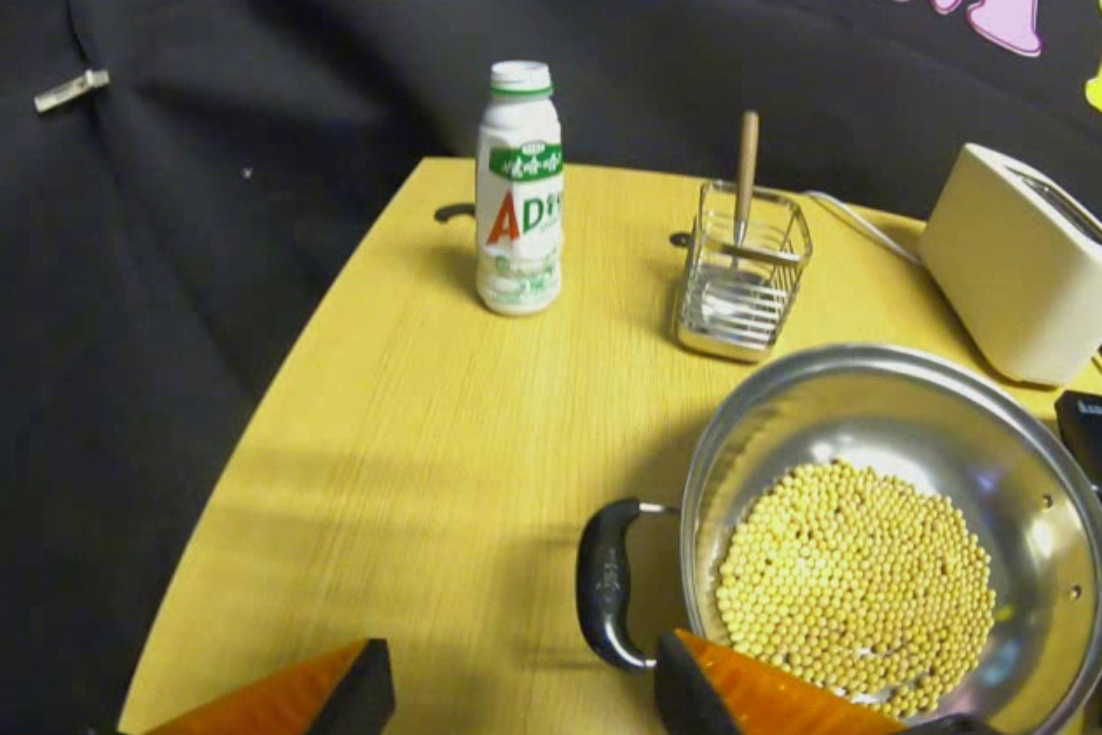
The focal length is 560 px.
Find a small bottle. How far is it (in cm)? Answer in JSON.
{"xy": [523, 140], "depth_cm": 30.6}
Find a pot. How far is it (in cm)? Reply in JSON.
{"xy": [879, 405], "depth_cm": 29.4}
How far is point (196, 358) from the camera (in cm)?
68.5
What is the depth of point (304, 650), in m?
0.225
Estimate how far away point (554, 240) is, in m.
0.368
